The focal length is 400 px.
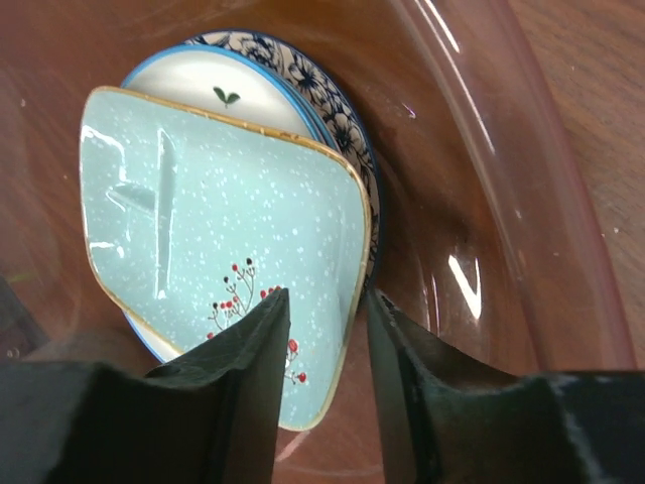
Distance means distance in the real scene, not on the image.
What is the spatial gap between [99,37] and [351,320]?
32.2cm

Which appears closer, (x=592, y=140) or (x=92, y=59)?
(x=592, y=140)

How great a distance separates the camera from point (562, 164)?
0.19 meters

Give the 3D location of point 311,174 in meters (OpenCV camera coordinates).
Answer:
(-0.007, -0.028, 0.154)

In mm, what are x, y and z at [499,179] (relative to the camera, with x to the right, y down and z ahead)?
(87, -35, 204)

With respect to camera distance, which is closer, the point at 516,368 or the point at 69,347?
the point at 516,368

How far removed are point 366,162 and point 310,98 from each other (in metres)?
0.05

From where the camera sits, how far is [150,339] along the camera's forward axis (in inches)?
11.04

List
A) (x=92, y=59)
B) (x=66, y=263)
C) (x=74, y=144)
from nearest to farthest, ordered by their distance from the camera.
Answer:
(x=92, y=59), (x=74, y=144), (x=66, y=263)

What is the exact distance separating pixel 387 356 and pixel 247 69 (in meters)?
0.15

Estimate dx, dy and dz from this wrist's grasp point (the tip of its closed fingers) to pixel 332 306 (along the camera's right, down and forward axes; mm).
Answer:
(2, 6, 15)

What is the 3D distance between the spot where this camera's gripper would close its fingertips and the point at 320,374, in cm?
4.5

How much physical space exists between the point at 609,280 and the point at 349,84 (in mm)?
172

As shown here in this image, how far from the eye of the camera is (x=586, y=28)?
0.18m

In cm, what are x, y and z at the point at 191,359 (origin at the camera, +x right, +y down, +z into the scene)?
(-2.8, 2.3, 8.1)

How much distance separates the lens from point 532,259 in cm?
20.5

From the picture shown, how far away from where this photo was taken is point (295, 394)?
0.623ft

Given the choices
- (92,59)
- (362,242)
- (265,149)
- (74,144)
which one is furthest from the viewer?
(74,144)

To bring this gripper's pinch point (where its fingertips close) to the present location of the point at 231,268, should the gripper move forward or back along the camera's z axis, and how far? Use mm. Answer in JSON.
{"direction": "forward", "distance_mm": 66}

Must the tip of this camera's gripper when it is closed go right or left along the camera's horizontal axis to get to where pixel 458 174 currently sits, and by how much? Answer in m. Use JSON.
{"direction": "right", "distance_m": 0.070}

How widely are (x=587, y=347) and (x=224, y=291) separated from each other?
0.20 m

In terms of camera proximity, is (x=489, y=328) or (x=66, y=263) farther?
(x=66, y=263)

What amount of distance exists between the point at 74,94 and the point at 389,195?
30.2 centimetres

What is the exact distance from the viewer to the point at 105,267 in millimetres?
272

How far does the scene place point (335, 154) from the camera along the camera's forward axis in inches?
5.54

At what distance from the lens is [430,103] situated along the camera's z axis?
21.1 cm

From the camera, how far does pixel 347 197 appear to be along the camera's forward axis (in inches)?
5.66
